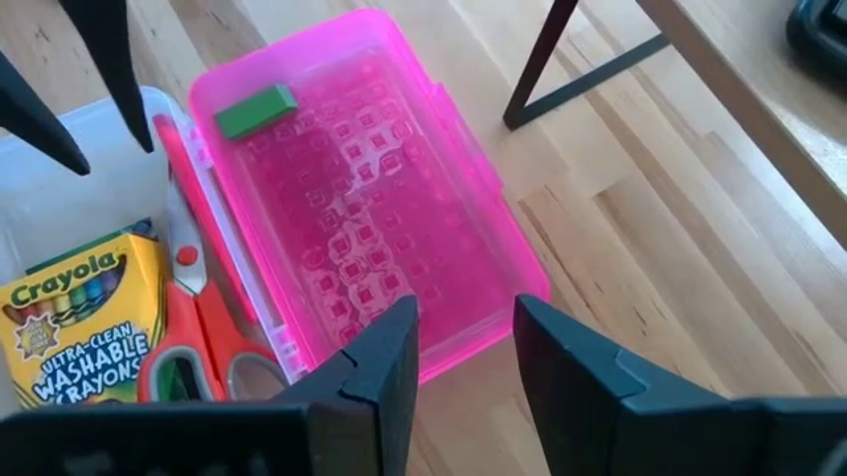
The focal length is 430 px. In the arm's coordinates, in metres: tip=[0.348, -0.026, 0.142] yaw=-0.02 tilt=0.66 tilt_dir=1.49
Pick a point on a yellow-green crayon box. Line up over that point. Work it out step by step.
Yellow-green crayon box: pixel (84, 308)
Going straight down, the gripper lands at: (437, 345)
Offset right in the image ~ -0.179 m
Offset up in the image ~ 0.014 m
Image right, in the arm's axes = (cos(yaw), sin(yaw)) = (cos(-0.02), sin(-0.02)) = (1.000, -0.020)
Image up, in the arm's axes = (-sin(yaw), cos(yaw)) = (0.020, 1.000)
Move = offset right * image right + offset up * image up = -0.179 * (1.000, -0.020) + 0.014 * (0.020, 1.000) = (-0.179, 0.018) m
Target = tip + move = (0.348, -0.026) + (-0.179, 0.018) = (0.169, -0.008) m
Length of the move = sqrt((-0.179)**2 + 0.018**2) = 0.180 m
Lined up before the move (within 0.02 m)? 0.180 >= 0.02, so no
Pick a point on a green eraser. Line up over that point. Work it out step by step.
Green eraser: pixel (271, 103)
Going straight down, the gripper lands at: (437, 345)
Offset right in the image ~ -0.108 m
Offset up in the image ~ 0.149 m
Image right, in the arm's axes = (cos(yaw), sin(yaw)) = (cos(-0.02), sin(-0.02)) = (1.000, -0.020)
Image up, in the arm's axes = (-sin(yaw), cos(yaw)) = (0.020, 1.000)
Move = offset right * image right + offset up * image up = -0.108 * (1.000, -0.020) + 0.149 * (0.020, 1.000) = (-0.105, 0.151) m
Target = tip + move = (0.348, -0.026) + (-0.105, 0.151) = (0.243, 0.125) m
Length of the move = sqrt((-0.105)**2 + 0.151**2) = 0.184 m
Lined up before the move (within 0.02 m)? 0.184 >= 0.02, so no
